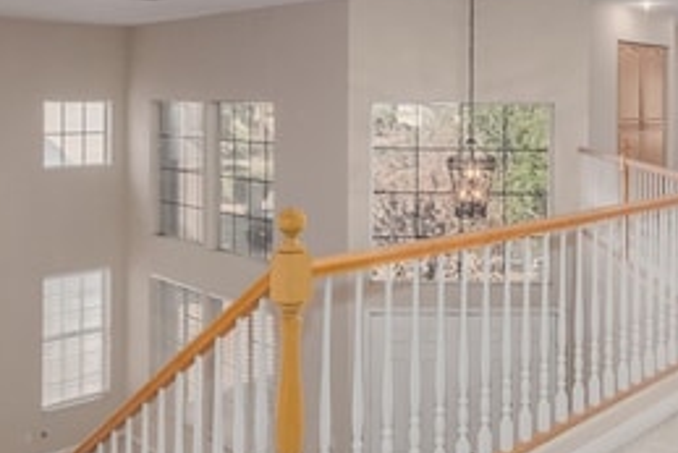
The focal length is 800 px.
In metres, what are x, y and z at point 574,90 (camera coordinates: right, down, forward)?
(2.45, -1.42, 7.94)

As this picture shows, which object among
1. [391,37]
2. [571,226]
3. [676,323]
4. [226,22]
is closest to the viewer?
[571,226]

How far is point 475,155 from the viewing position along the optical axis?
8.06m

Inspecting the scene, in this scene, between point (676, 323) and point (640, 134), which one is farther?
point (640, 134)

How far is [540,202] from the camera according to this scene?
831 cm

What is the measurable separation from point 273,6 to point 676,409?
6.33 m

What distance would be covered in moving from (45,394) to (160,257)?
210 cm

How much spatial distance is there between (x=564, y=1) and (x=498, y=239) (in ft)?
18.9

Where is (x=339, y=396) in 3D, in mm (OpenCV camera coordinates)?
(38, 1612, 8185)

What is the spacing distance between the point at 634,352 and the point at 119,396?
8.83 meters

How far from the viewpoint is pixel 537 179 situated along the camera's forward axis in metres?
8.26

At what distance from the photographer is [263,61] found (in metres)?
8.85

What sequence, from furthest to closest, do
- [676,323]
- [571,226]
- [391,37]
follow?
[391,37] → [676,323] → [571,226]

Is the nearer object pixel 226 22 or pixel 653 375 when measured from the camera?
pixel 653 375

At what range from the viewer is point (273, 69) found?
873 cm

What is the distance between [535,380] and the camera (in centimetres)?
605

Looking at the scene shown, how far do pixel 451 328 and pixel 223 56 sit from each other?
429 centimetres

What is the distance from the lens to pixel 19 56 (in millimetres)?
9861

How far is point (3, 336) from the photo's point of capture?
395 inches

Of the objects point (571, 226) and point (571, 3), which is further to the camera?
point (571, 3)

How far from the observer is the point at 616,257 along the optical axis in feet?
13.5

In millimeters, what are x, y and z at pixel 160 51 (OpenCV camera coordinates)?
(-2290, -2319, 10362)

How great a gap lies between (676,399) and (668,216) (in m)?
0.88
